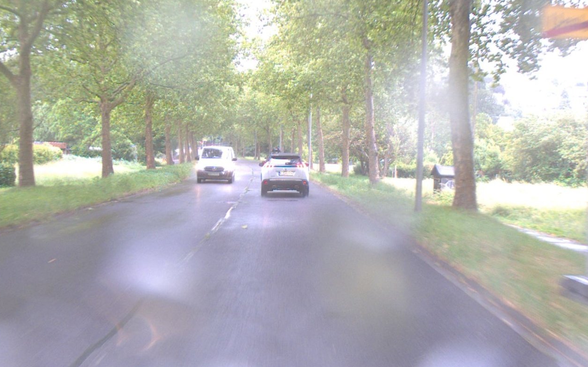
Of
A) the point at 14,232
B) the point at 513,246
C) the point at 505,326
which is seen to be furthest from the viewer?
the point at 14,232

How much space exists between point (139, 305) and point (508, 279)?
412 centimetres

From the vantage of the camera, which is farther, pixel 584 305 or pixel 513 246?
pixel 513 246

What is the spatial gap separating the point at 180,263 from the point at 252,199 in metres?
15.4

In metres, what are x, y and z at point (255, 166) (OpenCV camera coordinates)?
(-1.36, -0.57, 26.81)

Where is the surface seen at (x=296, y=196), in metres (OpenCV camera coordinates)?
(0.09, 0.46, 27.67)

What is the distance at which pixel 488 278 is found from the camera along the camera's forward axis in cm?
900

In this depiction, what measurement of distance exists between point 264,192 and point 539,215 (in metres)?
12.5

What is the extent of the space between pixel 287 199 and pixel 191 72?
22.2 m

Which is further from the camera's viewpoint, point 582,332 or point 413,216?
point 413,216

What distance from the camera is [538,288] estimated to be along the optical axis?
8134 millimetres

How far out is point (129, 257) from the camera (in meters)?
11.3

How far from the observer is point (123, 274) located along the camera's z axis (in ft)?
31.6

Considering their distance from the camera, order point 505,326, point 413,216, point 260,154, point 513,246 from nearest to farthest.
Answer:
point 505,326 < point 513,246 < point 413,216 < point 260,154

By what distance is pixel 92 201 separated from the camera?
70.0 ft

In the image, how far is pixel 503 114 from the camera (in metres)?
7.94

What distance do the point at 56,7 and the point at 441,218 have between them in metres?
17.1

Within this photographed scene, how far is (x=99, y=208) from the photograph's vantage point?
2134 centimetres

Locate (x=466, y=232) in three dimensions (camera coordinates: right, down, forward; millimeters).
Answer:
(3175, 856, 13805)

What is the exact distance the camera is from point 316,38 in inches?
1486

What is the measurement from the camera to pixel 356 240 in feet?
44.7

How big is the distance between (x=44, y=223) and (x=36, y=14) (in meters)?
14.3

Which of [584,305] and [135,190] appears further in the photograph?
[135,190]
